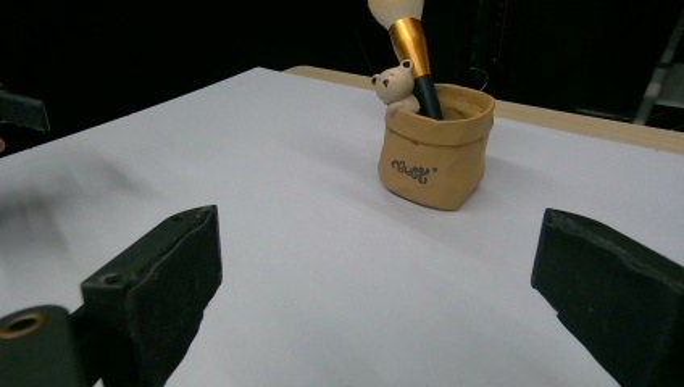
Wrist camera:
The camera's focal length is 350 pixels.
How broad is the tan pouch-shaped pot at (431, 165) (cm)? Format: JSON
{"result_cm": 7.4}
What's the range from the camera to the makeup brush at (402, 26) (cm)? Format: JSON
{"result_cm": 26.9}
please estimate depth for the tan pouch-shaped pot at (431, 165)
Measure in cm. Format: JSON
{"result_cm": 25.2}
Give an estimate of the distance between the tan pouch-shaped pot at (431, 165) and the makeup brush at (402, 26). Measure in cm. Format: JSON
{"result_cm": 11.1}
